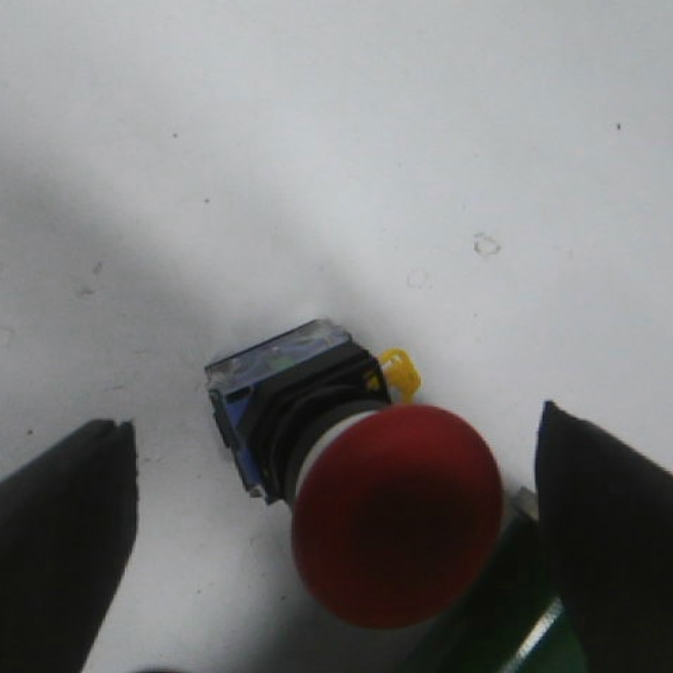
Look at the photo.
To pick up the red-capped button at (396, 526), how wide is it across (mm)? 38 millimetres.
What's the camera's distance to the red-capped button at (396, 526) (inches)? 4.5 inches.
